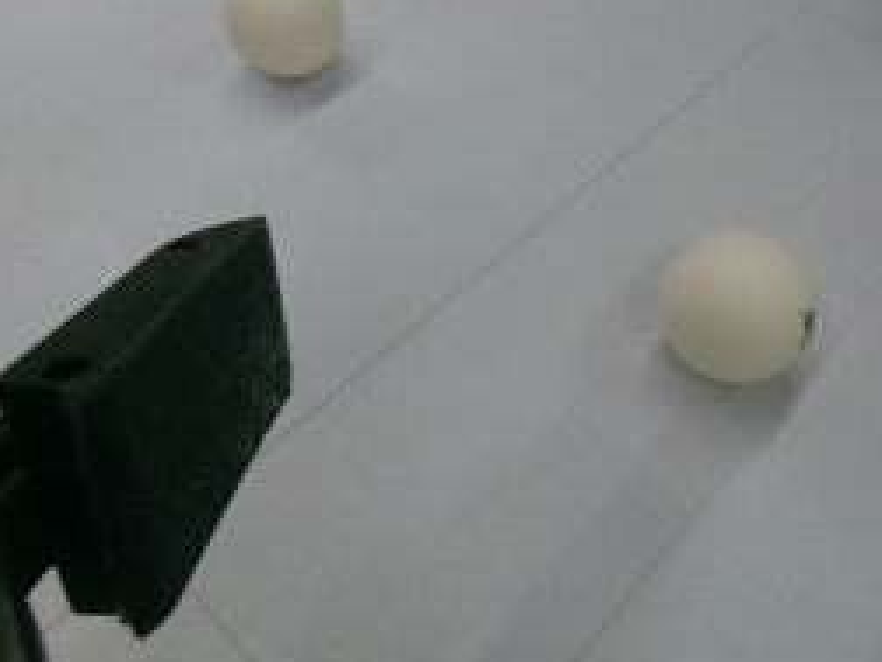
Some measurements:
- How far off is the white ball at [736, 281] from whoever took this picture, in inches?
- around 7.3in
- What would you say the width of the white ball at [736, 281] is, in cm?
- around 3.7cm
